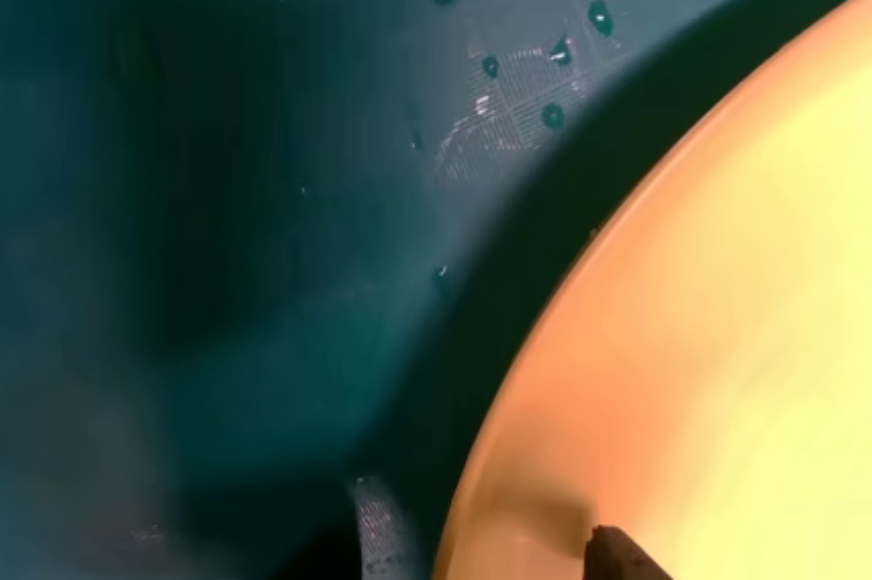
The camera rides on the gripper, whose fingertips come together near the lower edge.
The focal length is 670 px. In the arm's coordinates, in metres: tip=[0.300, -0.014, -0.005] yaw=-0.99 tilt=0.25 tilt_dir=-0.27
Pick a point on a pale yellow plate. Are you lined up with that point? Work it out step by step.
Pale yellow plate: pixel (836, 362)
Spot straight below the gripper: (463, 554)
Error right in the image ≈ 0.058 m
Error up in the image ≈ 0.025 m
Image right, in the arm's axes = (cos(yaw), sin(yaw)) = (cos(-0.99), sin(-0.99)) = (0.549, -0.836)
Image up, in the arm's axes = (-sin(yaw), cos(yaw)) = (0.836, 0.549)
Move = error right × image right + error up × image up = 0.058 × (0.549, -0.836) + 0.025 × (0.836, 0.549) = (0.053, -0.035) m
Target = tip + move = (0.300, -0.014) + (0.053, -0.035) = (0.353, -0.049) m
Length of the move = √(0.053² + (-0.035)²) = 0.064 m
Lined up (within 0.02 m)? 0.064 ≥ 0.02, so no
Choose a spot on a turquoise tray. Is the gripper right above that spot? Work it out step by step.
Turquoise tray: pixel (121, 260)
Spot straight below the gripper: (463, 554)
Error right in the image ≈ -0.041 m
Error up in the image ≈ 0.044 m
Image right, in the arm's axes = (cos(yaw), sin(yaw)) = (cos(-0.99), sin(-0.99)) = (0.549, -0.836)
Image up, in the arm's axes = (-sin(yaw), cos(yaw)) = (0.836, 0.549)
Move = error right × image right + error up × image up = -0.041 × (0.549, -0.836) + 0.044 × (0.836, 0.549) = (0.014, 0.058) m
Target = tip + move = (0.300, -0.014) + (0.014, 0.058) = (0.314, 0.044) m
Length of the move = √(0.014² + 0.058²) = 0.060 m
Lined up (within 0.02 m)? 0.060 ≥ 0.02, so no
